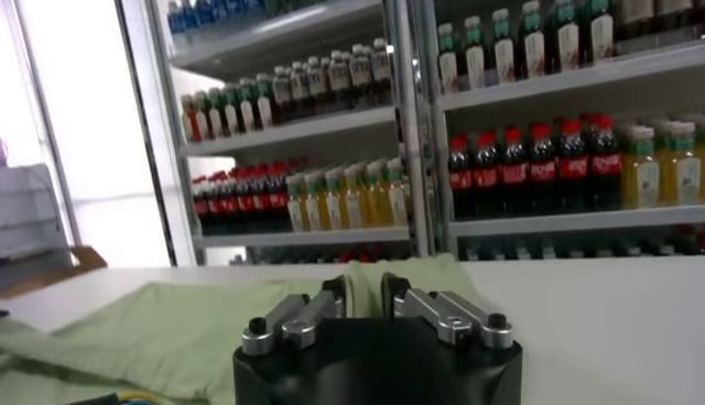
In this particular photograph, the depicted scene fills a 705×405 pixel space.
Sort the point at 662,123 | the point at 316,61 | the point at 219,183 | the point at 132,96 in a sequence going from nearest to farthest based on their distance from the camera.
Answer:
1. the point at 662,123
2. the point at 316,61
3. the point at 219,183
4. the point at 132,96

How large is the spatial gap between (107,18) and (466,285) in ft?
9.21

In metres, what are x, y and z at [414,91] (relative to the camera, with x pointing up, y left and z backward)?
(0.292, -0.148, -0.927)

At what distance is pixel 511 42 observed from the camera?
0.96 meters

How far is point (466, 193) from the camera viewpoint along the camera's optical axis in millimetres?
1034

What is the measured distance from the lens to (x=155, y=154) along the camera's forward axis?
2.32 m

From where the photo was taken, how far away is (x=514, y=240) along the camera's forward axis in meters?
1.18

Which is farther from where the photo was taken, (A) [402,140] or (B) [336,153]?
(B) [336,153]

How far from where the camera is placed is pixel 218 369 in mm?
342

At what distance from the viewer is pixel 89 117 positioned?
249.3 centimetres

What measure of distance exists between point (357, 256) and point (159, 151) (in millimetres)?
1716

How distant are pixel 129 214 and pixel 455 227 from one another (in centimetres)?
239.2

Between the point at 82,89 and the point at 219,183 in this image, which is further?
the point at 82,89

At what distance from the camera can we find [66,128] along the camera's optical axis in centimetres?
259.0

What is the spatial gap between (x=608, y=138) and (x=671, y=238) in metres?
0.39

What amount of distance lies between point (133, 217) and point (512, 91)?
253.4 centimetres

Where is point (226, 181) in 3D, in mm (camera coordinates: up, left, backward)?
(97, 491, -1378)

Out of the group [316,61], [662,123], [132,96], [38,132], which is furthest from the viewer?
[38,132]

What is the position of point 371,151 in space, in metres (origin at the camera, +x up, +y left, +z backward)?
(0.217, -0.060, -1.430)

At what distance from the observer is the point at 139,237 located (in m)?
2.53

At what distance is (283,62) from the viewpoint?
59.35 inches

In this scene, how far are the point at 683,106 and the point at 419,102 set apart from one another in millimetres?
829

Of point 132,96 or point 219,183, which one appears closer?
point 219,183
